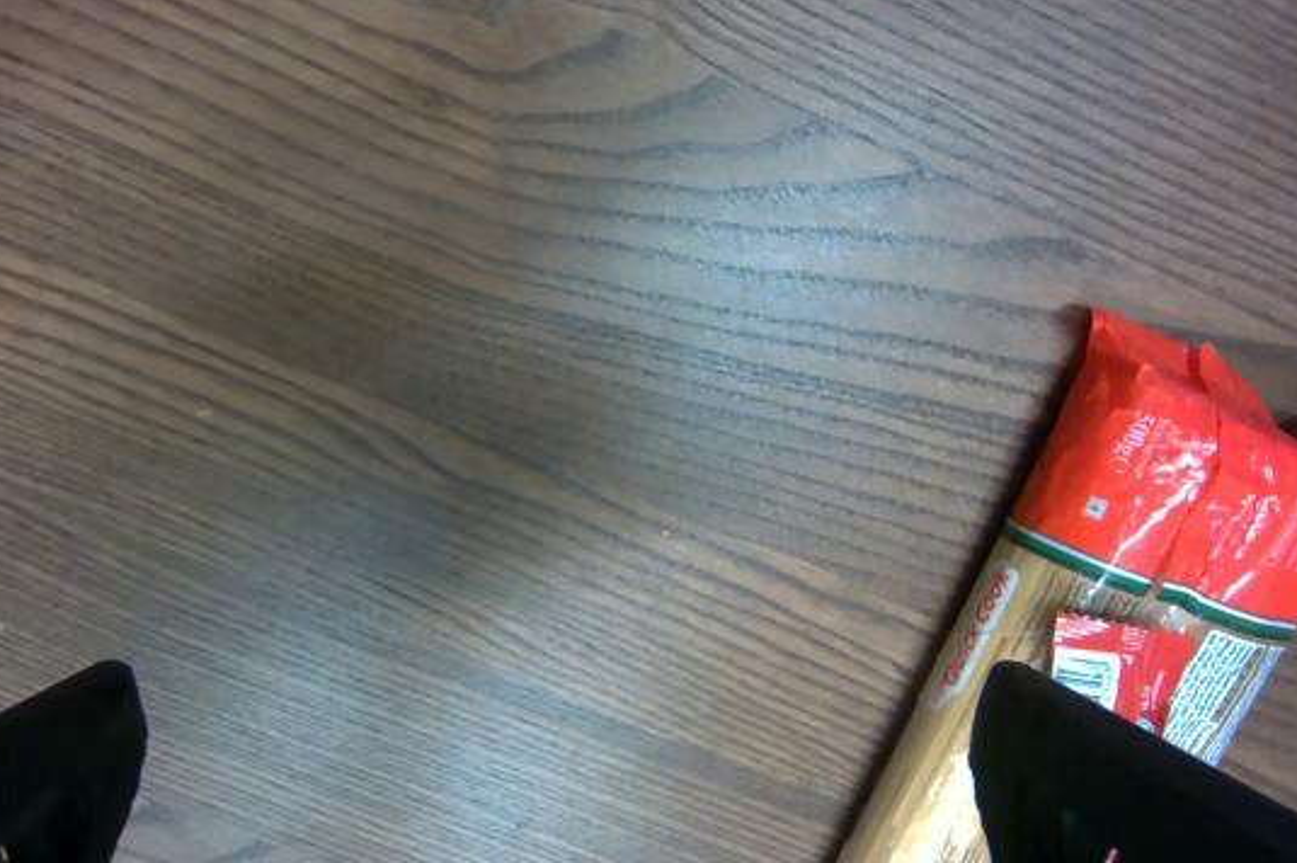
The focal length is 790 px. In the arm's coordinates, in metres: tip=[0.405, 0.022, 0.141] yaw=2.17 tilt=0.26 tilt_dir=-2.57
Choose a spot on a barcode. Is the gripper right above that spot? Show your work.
Barcode: at (1084, 667)
Where the gripper would land: (539, 446)
Gap right in the picture ≈ 0.149 m
Gap up in the picture ≈ -0.052 m
Picture right, in the arm's axes = (cos(yaw), sin(yaw)) = (cos(2.17), sin(2.17)) = (-0.564, 0.826)
Picture up, in the arm's axes = (-sin(yaw), cos(yaw)) = (-0.826, -0.564)
Move = gap right × picture right + gap up × picture up = 0.149 × (-0.564, 0.826) + (-0.052) × (-0.826, -0.564) = (-0.041, 0.152) m
New position = tip + move = (0.405, 0.022) + (-0.041, 0.152) = (0.364, 0.174) m
Distance to move = √((-0.041)² + 0.152²) = 0.157 m
Lined up (within 0.02 m)? 0.157 ≥ 0.02, so no
